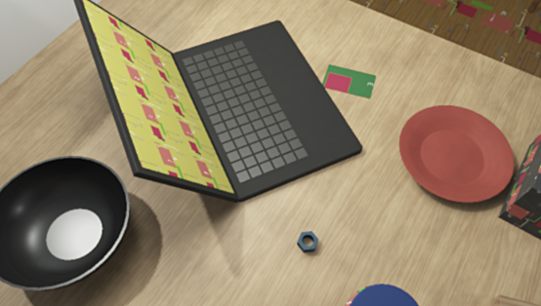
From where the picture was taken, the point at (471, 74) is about 75.1cm away.
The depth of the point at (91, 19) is 59.4cm.
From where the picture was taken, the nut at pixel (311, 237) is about 59.3cm away.
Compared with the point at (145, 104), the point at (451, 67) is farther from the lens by 19.4cm.
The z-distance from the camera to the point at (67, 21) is 81.2cm.
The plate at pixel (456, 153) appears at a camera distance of 66.3cm.
